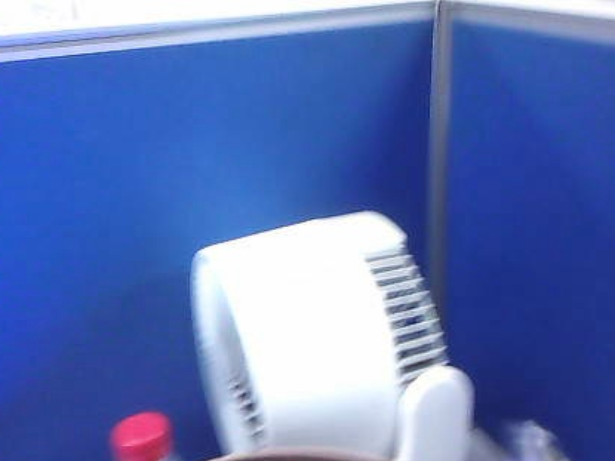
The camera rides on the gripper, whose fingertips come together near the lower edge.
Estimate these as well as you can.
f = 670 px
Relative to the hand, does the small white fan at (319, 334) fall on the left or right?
right
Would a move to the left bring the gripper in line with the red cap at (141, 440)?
yes
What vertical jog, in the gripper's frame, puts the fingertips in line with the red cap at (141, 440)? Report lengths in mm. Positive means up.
-275
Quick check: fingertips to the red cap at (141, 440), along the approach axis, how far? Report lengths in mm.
214
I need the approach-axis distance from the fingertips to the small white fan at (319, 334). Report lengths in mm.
274
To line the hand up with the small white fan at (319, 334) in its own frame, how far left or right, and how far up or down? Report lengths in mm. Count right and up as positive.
[19, -240]
